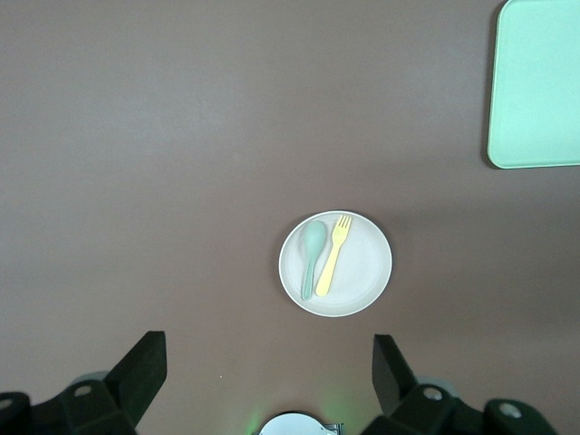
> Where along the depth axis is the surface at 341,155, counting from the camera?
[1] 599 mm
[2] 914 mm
1
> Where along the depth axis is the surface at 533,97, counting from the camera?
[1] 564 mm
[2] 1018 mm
1
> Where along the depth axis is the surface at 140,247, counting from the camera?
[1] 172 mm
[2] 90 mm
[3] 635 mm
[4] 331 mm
3
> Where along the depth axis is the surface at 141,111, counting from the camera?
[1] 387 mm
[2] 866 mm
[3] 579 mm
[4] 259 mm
3
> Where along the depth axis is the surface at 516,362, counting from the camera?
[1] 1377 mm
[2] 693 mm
2
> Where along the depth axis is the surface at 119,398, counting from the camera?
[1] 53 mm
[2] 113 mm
2
